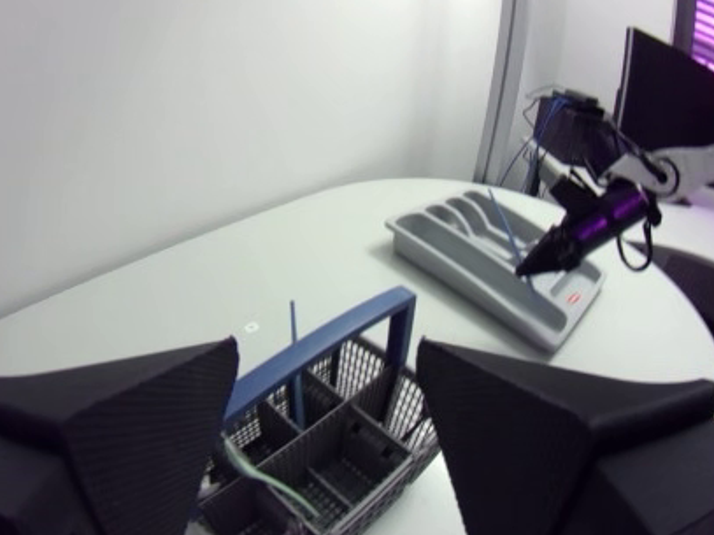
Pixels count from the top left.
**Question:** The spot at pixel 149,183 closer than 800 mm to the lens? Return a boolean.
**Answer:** true

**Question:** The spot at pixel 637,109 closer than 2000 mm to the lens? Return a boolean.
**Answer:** true

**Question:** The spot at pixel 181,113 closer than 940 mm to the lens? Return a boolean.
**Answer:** true

